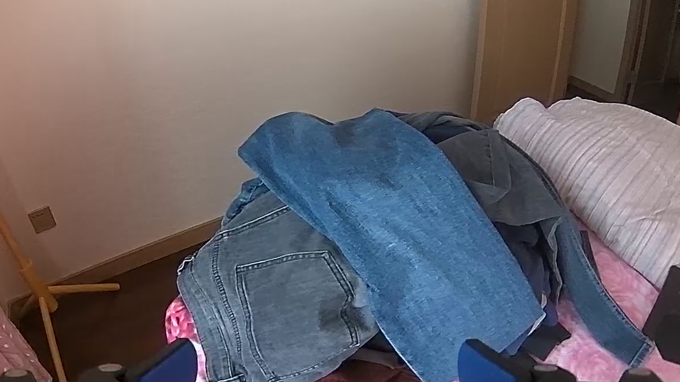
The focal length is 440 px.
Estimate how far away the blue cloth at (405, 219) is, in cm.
45.6
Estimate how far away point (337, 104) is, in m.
1.596
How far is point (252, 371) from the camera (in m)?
0.522
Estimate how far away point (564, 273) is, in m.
0.609
